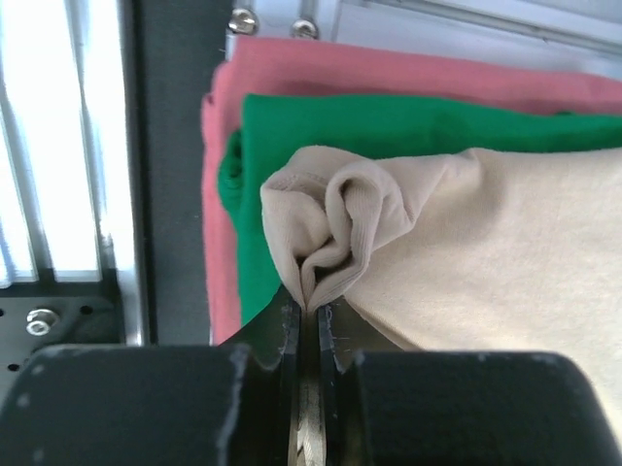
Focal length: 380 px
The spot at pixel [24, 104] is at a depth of 16 cm.
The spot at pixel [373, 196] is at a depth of 12 cm.
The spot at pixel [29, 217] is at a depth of 19 cm.
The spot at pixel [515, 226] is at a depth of 17 cm.
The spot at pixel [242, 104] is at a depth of 15 cm.
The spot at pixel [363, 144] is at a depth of 16 cm.
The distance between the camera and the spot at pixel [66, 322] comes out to 21 cm.
